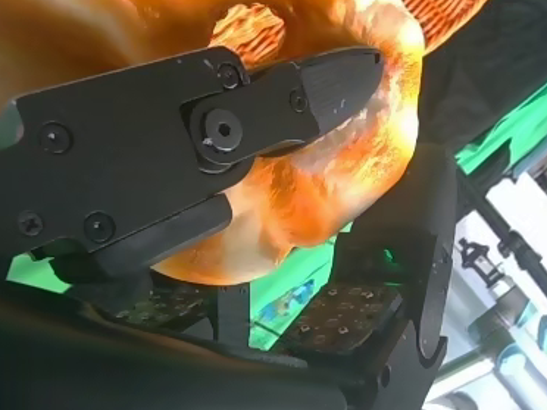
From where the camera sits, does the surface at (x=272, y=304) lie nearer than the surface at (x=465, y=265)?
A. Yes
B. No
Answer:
A
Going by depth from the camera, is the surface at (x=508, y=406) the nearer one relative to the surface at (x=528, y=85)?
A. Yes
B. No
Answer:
B
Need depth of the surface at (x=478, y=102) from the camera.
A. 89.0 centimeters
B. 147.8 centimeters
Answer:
A
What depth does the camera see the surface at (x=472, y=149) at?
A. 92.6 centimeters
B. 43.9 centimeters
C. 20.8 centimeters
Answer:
A
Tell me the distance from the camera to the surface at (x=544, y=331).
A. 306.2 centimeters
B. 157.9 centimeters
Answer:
B
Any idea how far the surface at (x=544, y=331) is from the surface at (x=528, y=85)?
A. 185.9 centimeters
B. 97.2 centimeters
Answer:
B
